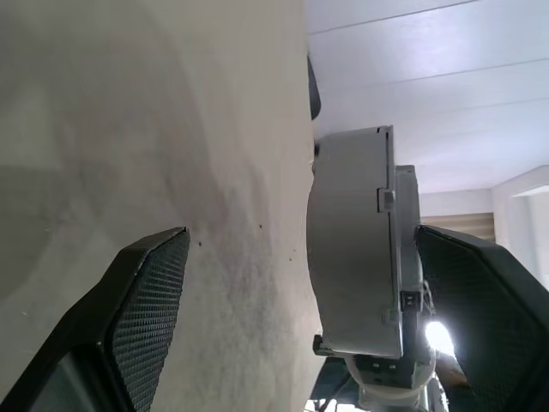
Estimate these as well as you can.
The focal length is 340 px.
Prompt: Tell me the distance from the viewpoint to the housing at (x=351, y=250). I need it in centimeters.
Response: Around 10 cm.

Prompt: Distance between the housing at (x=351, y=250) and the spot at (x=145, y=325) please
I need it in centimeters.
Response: Around 6 cm.

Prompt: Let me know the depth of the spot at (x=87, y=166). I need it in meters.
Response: Around 0.10 m.

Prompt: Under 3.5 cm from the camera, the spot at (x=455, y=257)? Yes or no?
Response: No.

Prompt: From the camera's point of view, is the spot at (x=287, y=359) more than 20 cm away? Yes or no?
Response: Yes.

